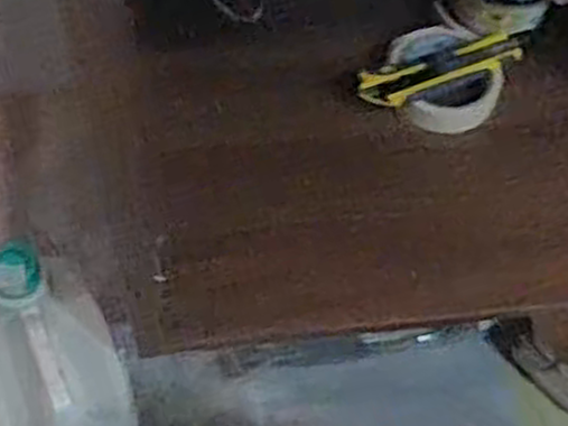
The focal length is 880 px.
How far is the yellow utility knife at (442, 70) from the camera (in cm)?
74.5
